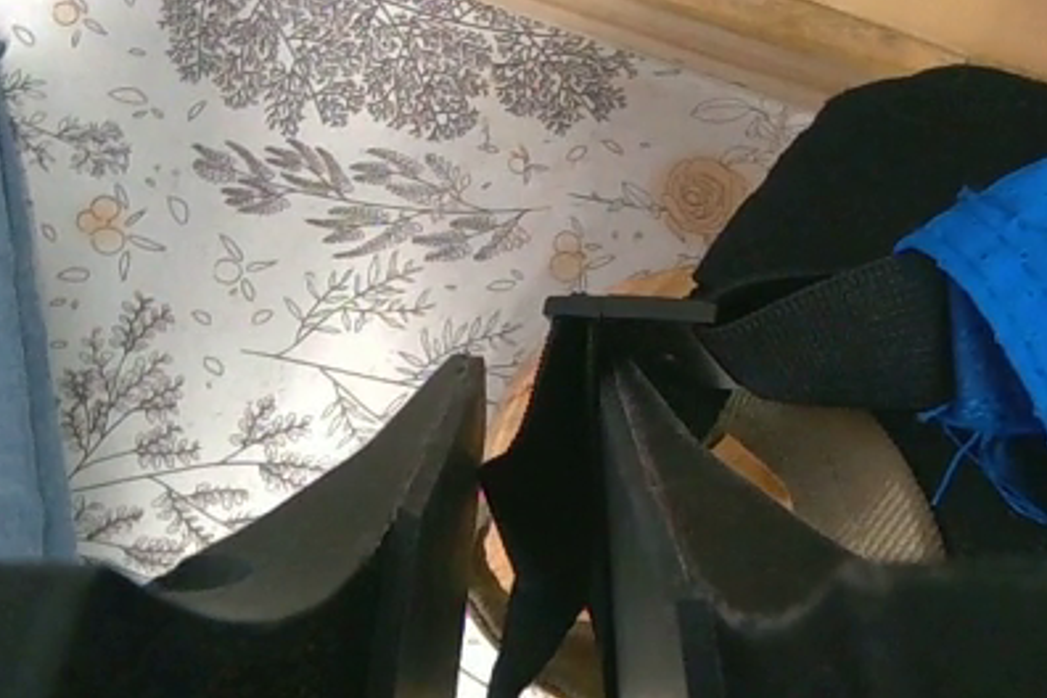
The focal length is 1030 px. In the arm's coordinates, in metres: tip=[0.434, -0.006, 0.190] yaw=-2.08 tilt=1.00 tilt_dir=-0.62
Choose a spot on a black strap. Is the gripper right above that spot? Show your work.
Black strap: pixel (807, 337)
Where the gripper would land: (536, 379)
Offset right in the image ~ 0.027 m
Offset up in the image ~ 0.006 m
Image right, in the arm's axes = (cos(yaw), sin(yaw)) = (cos(-2.08), sin(-2.08)) = (-0.487, -0.873)
Image up, in the arm's axes = (-sin(yaw), cos(yaw)) = (0.873, -0.487)
Move = offset right * image right + offset up * image up = 0.027 * (-0.487, -0.873) + 0.006 * (0.873, -0.487) = (-0.008, -0.026) m
New position = tip + move = (0.434, -0.006) + (-0.008, -0.026) = (0.426, -0.032) m
Length of the move = sqrt((-0.008)**2 + (-0.026)**2) = 0.027 m
Lined up (within 0.02 m)? 0.027 >= 0.02, so no
